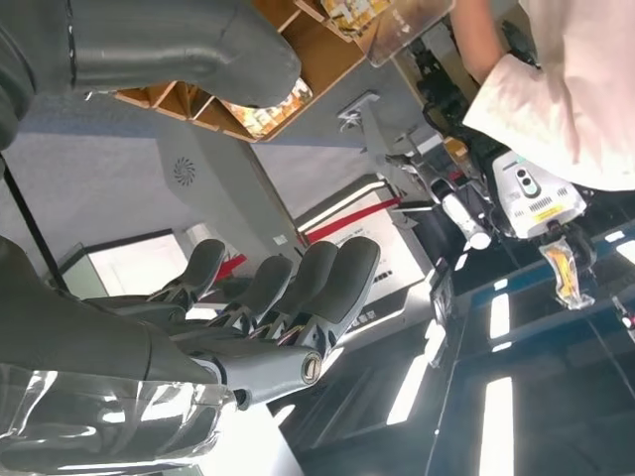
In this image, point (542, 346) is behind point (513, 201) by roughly 2.27 m.
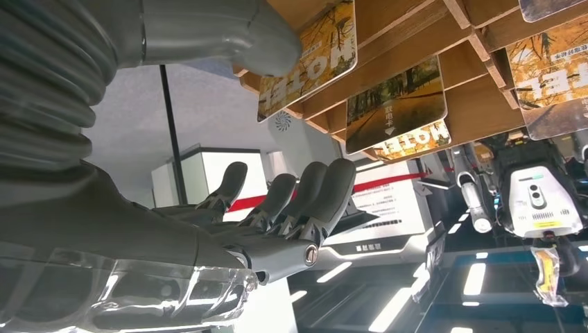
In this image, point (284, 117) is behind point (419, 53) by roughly 1.21 m.
